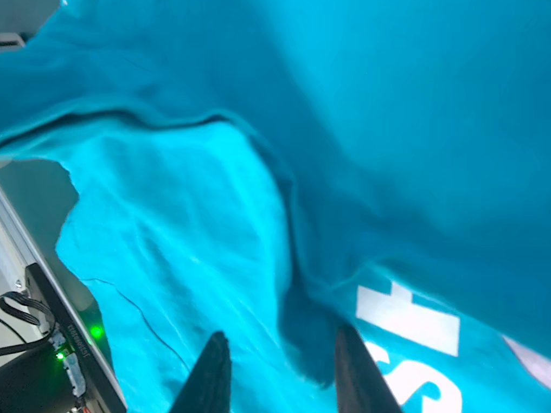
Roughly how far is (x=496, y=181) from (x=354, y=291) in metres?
0.056

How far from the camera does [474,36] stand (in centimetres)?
7.6

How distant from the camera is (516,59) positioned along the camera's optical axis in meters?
0.074

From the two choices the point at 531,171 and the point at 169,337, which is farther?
the point at 169,337

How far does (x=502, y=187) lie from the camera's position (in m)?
0.086

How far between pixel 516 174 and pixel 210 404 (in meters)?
0.080

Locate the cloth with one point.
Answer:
(4, 95)

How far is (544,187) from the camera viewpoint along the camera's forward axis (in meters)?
0.082

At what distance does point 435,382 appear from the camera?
0.121 meters

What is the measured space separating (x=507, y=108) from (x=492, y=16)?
19mm

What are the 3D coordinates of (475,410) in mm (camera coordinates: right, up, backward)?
(59, -55, -117)

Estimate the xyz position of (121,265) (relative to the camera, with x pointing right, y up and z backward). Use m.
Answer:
(-0.091, -0.031, -0.223)

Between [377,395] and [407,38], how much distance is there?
2.81 inches

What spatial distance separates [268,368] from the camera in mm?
171

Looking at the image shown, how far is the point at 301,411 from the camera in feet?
0.551

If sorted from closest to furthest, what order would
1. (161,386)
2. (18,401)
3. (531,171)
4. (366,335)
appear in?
(531,171) < (366,335) < (161,386) < (18,401)

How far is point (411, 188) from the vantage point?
0.321ft

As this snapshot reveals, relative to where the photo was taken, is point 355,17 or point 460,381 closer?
point 355,17
